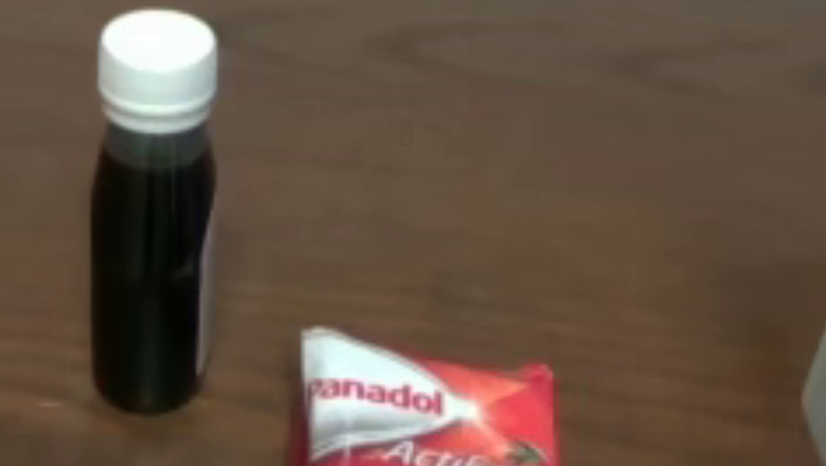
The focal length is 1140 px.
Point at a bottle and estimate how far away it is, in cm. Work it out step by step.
Position in the image: (159, 43)
Edge pixels: (92, 211), (211, 211)
Span in pixels = 211 - 92 = 119 px
Actual span ~ 3.1 cm
Depth = focal length * actual span / span in pixels = 1140 * 3.1 / 119 = 29.7 cm
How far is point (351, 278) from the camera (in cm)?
38.4
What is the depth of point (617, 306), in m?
0.381
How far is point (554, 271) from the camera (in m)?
0.395
